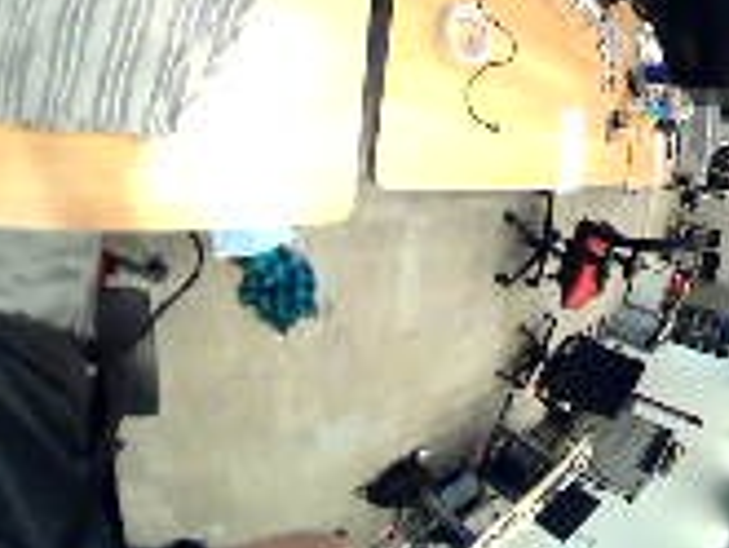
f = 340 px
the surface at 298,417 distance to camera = 1.73 m.
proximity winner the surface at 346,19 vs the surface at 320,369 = The surface at 346,19.
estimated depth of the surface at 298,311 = 1.35 m.
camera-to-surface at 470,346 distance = 2.27 m.
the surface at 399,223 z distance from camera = 1.66 m.
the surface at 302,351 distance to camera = 1.62 m.
